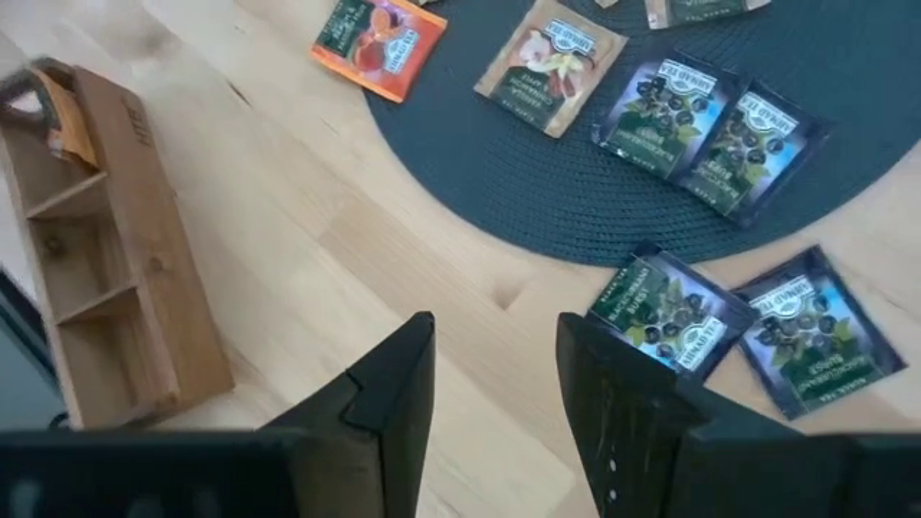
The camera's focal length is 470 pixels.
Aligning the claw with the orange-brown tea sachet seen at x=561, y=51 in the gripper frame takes 55mm to the right and 76mm up.
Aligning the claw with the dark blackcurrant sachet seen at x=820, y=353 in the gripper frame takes 191mm to the right and 84mm down.
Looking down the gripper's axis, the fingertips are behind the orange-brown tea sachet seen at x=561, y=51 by 231mm.
